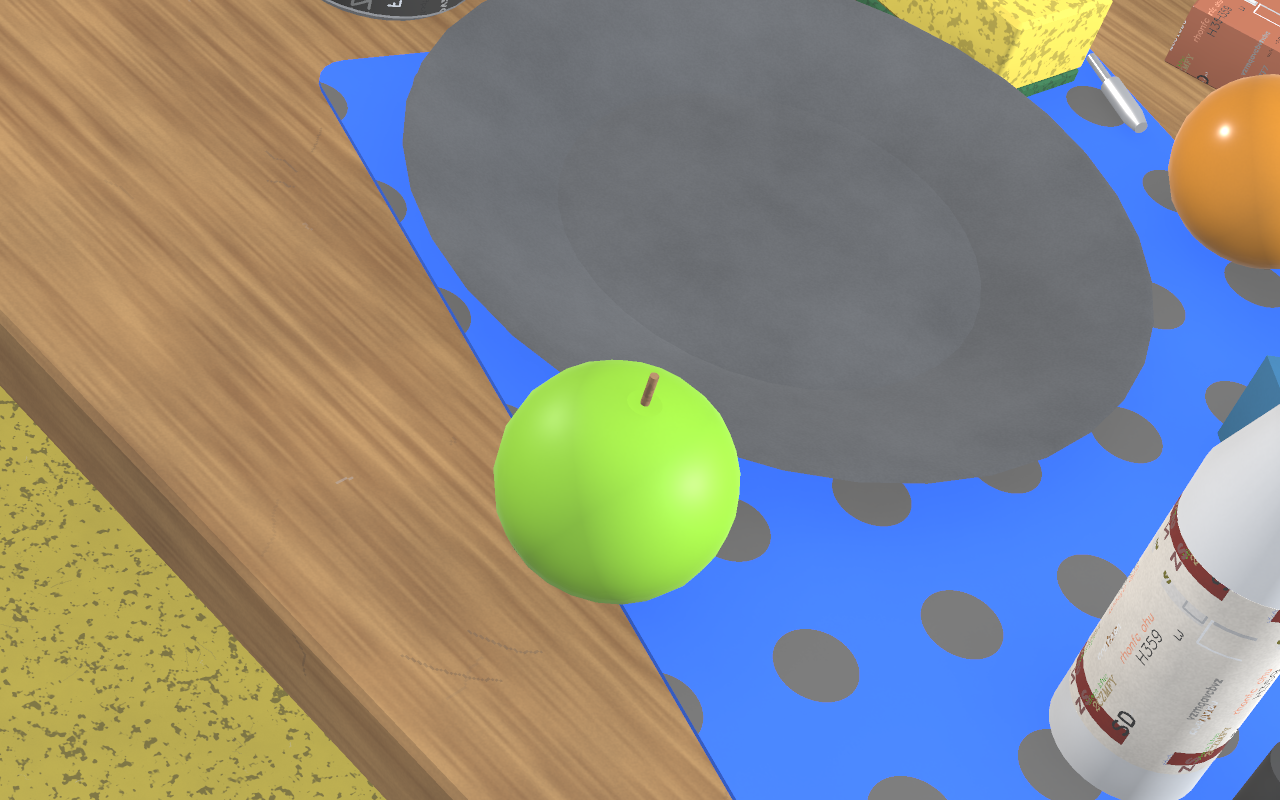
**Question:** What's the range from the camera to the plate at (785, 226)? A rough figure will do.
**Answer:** 70cm.

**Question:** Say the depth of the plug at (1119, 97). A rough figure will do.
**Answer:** 81cm.

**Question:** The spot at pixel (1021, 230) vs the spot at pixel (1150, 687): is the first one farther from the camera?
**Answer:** Yes.

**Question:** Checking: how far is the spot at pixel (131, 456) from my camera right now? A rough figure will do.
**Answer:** 57cm.

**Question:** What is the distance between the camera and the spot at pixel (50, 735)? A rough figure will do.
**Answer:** 142cm.

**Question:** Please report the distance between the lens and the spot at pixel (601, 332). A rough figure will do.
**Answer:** 64cm.

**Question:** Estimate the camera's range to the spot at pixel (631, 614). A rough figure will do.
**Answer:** 57cm.

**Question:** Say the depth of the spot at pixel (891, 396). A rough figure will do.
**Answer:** 65cm.

